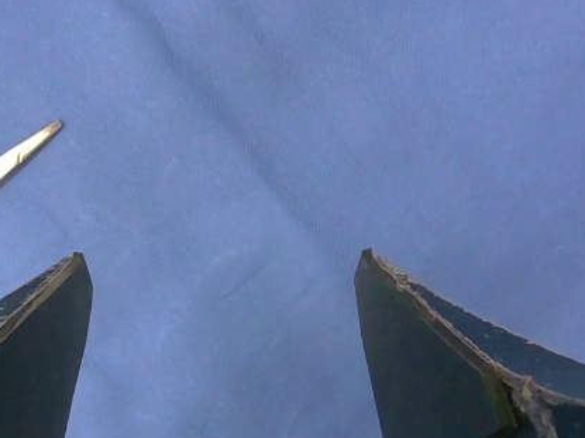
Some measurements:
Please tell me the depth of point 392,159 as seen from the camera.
around 24.5 centimetres

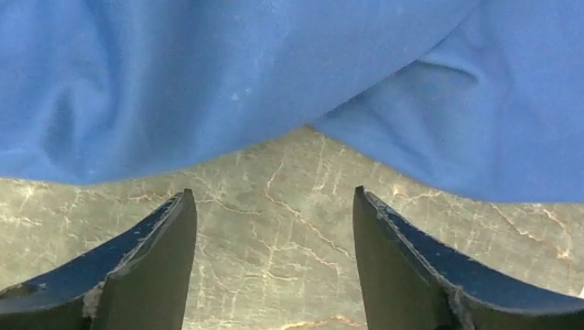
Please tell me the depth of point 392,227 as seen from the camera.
around 11.1 centimetres

